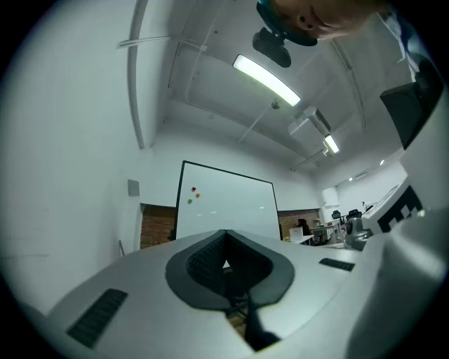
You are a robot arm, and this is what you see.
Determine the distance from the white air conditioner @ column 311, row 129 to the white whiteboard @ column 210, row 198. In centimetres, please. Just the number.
239.7
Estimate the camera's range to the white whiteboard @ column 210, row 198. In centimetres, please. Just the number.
86.4
